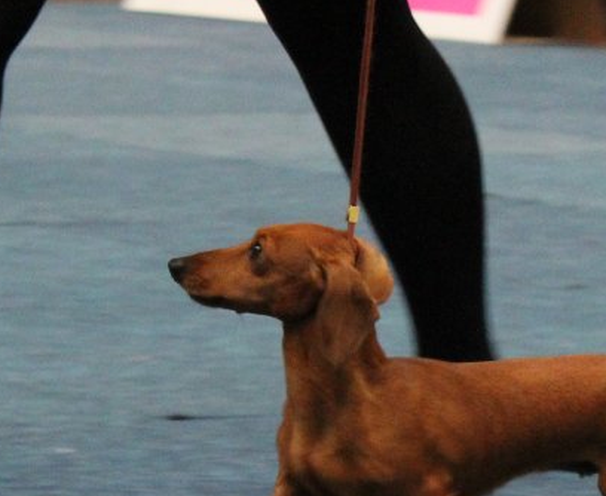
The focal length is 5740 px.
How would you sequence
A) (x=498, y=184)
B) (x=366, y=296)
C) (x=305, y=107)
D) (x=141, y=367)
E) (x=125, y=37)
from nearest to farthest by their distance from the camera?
(x=366, y=296), (x=141, y=367), (x=498, y=184), (x=305, y=107), (x=125, y=37)

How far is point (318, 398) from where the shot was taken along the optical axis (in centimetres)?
560

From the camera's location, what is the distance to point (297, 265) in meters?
5.49

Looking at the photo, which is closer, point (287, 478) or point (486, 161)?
point (287, 478)

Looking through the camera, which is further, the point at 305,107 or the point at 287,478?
the point at 305,107

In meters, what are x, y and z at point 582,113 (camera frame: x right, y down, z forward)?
(0.77, -0.37, 15.76)

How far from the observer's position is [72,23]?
69.5ft

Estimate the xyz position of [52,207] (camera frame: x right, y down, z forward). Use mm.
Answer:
(-502, -82, 11522)

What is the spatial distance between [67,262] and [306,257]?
15.2ft

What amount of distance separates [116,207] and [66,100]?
166 inches

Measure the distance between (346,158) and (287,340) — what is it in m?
0.82

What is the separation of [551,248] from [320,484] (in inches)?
204

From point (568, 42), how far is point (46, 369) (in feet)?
41.2

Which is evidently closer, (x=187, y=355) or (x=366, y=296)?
(x=366, y=296)

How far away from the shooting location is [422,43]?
6393mm

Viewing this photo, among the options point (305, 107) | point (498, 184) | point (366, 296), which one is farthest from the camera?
point (305, 107)

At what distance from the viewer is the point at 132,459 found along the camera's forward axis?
7001 mm

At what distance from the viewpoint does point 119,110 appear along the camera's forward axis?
604 inches

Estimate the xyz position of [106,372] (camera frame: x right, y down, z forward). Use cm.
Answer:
(-28, 17, 810)

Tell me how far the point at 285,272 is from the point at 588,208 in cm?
647

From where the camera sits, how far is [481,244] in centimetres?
658

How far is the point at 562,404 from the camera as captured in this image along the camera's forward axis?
5776mm

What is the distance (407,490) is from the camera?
18.4 feet
